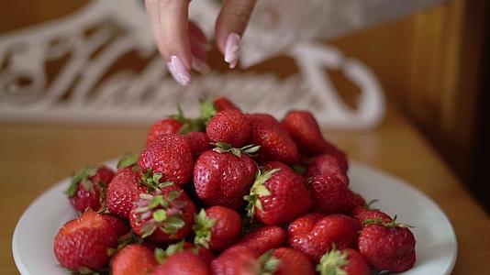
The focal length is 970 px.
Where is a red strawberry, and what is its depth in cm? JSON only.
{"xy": [322, 234], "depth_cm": 51.1}
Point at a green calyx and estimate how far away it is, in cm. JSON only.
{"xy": [258, 191], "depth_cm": 51.9}
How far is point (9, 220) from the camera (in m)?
0.637
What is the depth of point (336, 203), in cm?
54.3
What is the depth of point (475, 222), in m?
0.635
